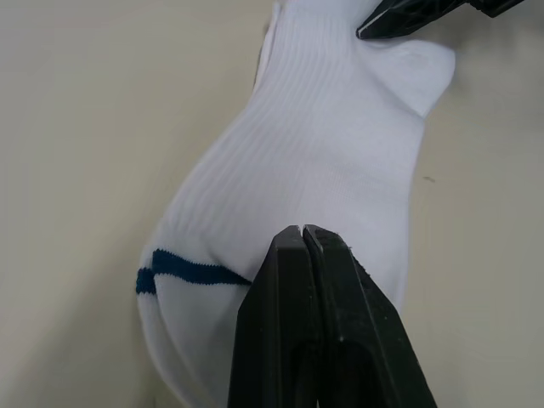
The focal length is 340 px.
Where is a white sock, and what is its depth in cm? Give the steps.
Location: (320, 149)
Endpoints: (200, 161), (406, 272)
Size in pixels = sqrt((406 - 200)^2 + (272 - 161)^2) = 234 px
True size: about 8.0 cm
Distance = focal length * true size / size in pixels = 340 * 8.0 / 234 = 11.6 cm
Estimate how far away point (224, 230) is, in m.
0.098
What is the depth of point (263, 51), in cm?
16.4
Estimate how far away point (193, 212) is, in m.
0.101
